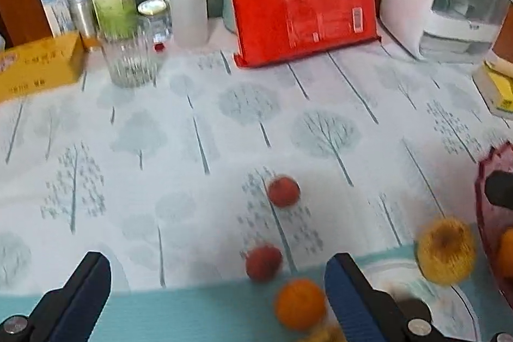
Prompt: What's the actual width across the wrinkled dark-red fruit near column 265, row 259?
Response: approx. 0.033 m

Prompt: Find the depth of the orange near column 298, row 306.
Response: approx. 0.259 m

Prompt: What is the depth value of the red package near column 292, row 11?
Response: approx. 0.452 m

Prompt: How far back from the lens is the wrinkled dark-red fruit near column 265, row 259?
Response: approx. 0.292 m

